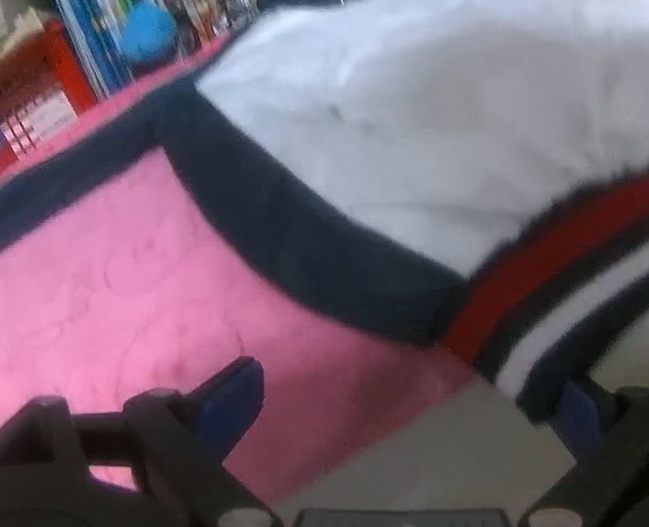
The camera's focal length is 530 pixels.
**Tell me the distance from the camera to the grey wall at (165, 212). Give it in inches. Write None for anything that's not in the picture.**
None

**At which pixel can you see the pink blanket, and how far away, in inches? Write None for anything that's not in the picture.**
(85, 264), 11.4 inches

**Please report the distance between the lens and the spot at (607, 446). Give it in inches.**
About 2.8 inches.

